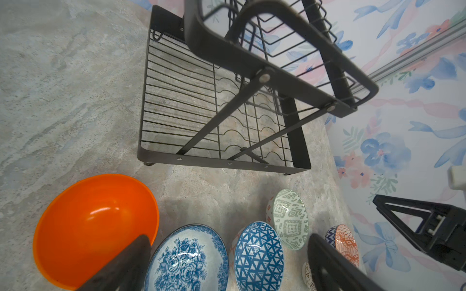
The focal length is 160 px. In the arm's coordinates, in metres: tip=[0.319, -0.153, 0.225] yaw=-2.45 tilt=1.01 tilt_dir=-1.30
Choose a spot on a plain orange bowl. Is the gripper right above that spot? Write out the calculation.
Plain orange bowl: pixel (105, 210)
Spot straight below the gripper: (154, 234)
Error right in the picture ≈ -0.070 m
Error up in the picture ≈ 0.030 m
Picture right, in the arm's axes = (cos(yaw), sin(yaw)) = (cos(-2.45), sin(-2.45)) = (-0.770, -0.638)
Picture up, in the arm's axes = (-sin(yaw), cos(yaw)) = (0.638, -0.770)
Move = error right × picture right + error up × picture up = -0.070 × (-0.770, -0.638) + 0.030 × (0.638, -0.770) = (0.073, 0.022) m
Target = tip + move = (0.319, -0.153) + (0.073, 0.022) = (0.392, -0.131) m
Distance to move = √(0.073² + 0.022²) = 0.076 m
Lined up (within 0.02 m)? 0.076 ≥ 0.02, so no
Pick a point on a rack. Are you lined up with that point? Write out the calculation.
Rack: pixel (222, 113)
Spot straight below the gripper: (154, 234)
Error right in the picture ≈ 0.009 m
Error up in the picture ≈ 0.104 m
Picture right, in the arm's axes = (cos(yaw), sin(yaw)) = (cos(-2.45), sin(-2.45)) = (-0.770, -0.638)
Picture up, in the arm's axes = (-sin(yaw), cos(yaw)) = (0.638, -0.770)
Move = error right × picture right + error up × picture up = 0.009 × (-0.770, -0.638) + 0.104 × (0.638, -0.770) = (0.059, -0.086) m
Target = tip + move = (0.319, -0.153) + (0.059, -0.086) = (0.378, -0.239) m
Distance to move = √(0.059² + (-0.086)²) = 0.104 m
Lined up (within 0.02 m)? 0.104 ≥ 0.02, so no
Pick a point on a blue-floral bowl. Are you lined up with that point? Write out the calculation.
Blue-floral bowl: pixel (188, 266)
Spot straight below the gripper: (154, 234)
Error right in the picture ≈ 0.057 m
Error up in the picture ≈ -0.044 m
Picture right, in the arm's axes = (cos(yaw), sin(yaw)) = (cos(-2.45), sin(-2.45)) = (-0.770, -0.638)
Picture up, in the arm's axes = (-sin(yaw), cos(yaw)) = (0.638, -0.770)
Move = error right × picture right + error up × picture up = 0.057 × (-0.770, -0.638) + (-0.044) × (0.638, -0.770) = (-0.072, -0.002) m
Target = tip + move = (0.319, -0.153) + (-0.072, -0.002) = (0.247, -0.155) m
Distance to move = √((-0.072)² + (-0.002)²) = 0.072 m
Lined up (within 0.02 m)? 0.072 ≥ 0.02, so no
